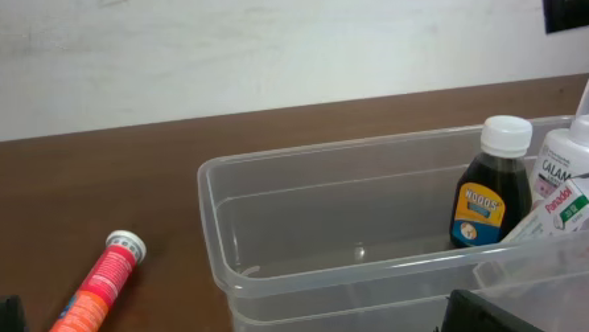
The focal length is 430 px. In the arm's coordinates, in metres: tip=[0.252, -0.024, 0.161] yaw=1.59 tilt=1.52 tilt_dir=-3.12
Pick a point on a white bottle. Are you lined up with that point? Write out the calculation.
White bottle: at (583, 150)
Spot straight below the gripper: below the picture
Gap right in the picture ≈ 0.240 m
Gap up in the picture ≈ 0.199 m
Picture right, in the arm's axes = (cos(yaw), sin(yaw)) = (cos(1.59), sin(1.59)) = (-0.019, 1.000)
Picture up, in the arm's axes = (-sin(yaw), cos(yaw)) = (-1.000, -0.019)
Move = gap right · picture right + gap up · picture up = 0.240 · (-0.019, 1.000) + 0.199 · (-1.000, -0.019) = (-0.204, 0.236) m
Goal = tip + move = (0.252, -0.024) + (-0.204, 0.236) = (0.048, 0.212) m
Distance to move = √((-0.204)² + 0.236²) = 0.312 m
Lined up (within 0.02 m)? 0.312 ≥ 0.02, so no
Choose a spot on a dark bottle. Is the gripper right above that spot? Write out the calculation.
Dark bottle: at (491, 207)
Spot straight below the gripper: below the picture
Gap right in the picture ≈ 0.184 m
Gap up in the picture ≈ 0.196 m
Picture right, in the arm's axes = (cos(yaw), sin(yaw)) = (cos(1.59), sin(1.59)) = (-0.019, 1.000)
Picture up, in the arm's axes = (-sin(yaw), cos(yaw)) = (-1.000, -0.019)
Move = gap right · picture right + gap up · picture up = 0.184 · (-0.019, 1.000) + 0.196 · (-1.000, -0.019) = (-0.199, 0.180) m
Goal = tip + move = (0.252, -0.024) + (-0.199, 0.180) = (0.053, 0.156) m
Distance to move = √((-0.199)² + 0.180²) = 0.268 m
Lined up (within 0.02 m)? 0.268 ≥ 0.02, so no
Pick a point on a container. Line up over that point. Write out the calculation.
Container: at (341, 236)
Spot straight below the gripper: below the picture
Gap right in the picture ≈ 0.079 m
Gap up in the picture ≈ 0.221 m
Picture right, in the arm's axes = (cos(yaw), sin(yaw)) = (cos(1.59), sin(1.59)) = (-0.019, 1.000)
Picture up, in the arm's axes = (-sin(yaw), cos(yaw)) = (-1.000, -0.019)
Move = gap right · picture right + gap up · picture up = 0.079 · (-0.019, 1.000) + 0.221 · (-1.000, -0.019) = (-0.223, 0.075) m
Goal = tip + move = (0.252, -0.024) + (-0.223, 0.075) = (0.029, 0.051) m
Distance to move = √((-0.223)² + 0.075²) = 0.235 m
Lined up before moving (within 0.02 m)? 0.235 ≥ 0.02, so no
